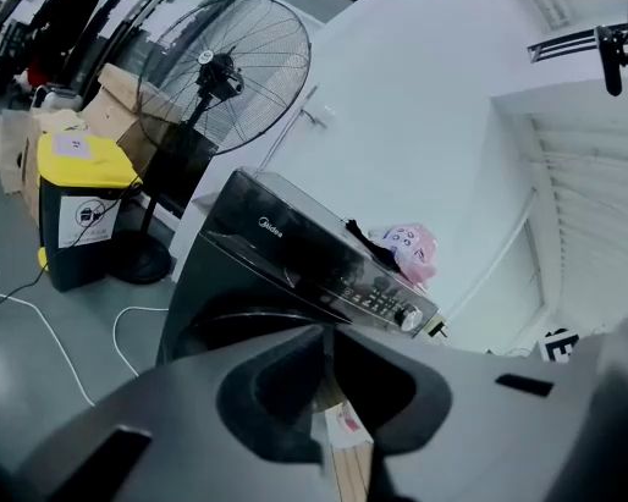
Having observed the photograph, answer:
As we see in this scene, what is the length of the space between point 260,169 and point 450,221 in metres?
1.352

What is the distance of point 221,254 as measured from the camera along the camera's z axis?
32.9 cm

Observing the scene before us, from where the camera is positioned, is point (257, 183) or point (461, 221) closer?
point (257, 183)

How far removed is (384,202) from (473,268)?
3.983 feet

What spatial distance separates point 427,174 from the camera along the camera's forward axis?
3.343 feet

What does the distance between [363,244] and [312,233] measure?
0.922 ft

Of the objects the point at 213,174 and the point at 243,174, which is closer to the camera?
the point at 243,174

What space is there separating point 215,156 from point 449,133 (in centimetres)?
147.7

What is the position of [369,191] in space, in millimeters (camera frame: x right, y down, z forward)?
(331, -358, 1033)

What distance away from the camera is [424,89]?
798 mm

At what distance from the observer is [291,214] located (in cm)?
30.7

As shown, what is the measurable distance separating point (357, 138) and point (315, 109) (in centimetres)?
28.2

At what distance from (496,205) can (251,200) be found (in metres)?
1.961

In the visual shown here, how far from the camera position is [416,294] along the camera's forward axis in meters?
0.397

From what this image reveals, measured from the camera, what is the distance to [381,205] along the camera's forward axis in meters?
1.073

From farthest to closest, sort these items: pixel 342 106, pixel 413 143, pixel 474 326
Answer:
1. pixel 474 326
2. pixel 413 143
3. pixel 342 106

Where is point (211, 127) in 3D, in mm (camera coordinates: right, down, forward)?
(-555, -645, 799)

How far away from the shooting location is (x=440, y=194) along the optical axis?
1082 millimetres

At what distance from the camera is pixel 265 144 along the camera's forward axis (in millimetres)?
870

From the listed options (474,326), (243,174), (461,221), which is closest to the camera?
(243,174)

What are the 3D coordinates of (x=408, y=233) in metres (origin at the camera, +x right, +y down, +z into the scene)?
(0.299, -0.052, 0.538)

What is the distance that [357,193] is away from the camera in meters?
1.031

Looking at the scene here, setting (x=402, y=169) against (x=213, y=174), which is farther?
(x=402, y=169)
